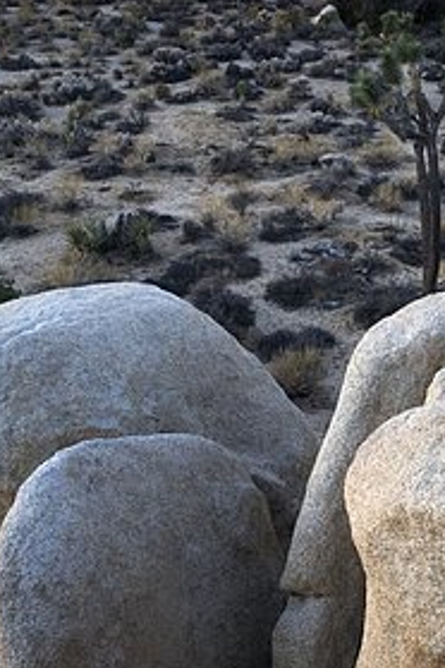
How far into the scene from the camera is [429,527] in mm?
3545

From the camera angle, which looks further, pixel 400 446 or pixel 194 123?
pixel 194 123

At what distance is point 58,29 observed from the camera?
3158 cm

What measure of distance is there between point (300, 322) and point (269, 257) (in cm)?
217

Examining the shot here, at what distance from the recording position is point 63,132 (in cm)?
2002

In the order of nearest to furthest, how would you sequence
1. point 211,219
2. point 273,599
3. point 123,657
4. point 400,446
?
point 400,446 → point 123,657 → point 273,599 → point 211,219

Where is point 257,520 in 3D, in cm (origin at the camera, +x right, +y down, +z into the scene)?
(22, 113, 567)

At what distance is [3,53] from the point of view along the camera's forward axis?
27.7 metres

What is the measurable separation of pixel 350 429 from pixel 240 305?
22.7ft

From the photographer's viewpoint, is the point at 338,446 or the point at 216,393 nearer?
the point at 338,446

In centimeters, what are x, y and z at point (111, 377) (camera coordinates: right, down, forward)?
(-75, 29, 639)

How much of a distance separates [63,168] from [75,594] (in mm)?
14298

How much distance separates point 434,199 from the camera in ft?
39.1

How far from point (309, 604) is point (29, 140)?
634 inches

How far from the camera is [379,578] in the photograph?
3.86 m

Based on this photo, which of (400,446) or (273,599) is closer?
(400,446)

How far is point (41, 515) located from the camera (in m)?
4.73

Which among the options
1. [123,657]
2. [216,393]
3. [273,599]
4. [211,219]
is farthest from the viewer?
[211,219]

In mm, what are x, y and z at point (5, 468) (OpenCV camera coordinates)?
(-1382, 855, 6124)

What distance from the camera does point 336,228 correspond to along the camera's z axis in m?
14.8

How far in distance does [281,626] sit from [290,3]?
3260 cm

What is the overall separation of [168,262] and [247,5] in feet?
80.0

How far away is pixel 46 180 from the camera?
17345mm
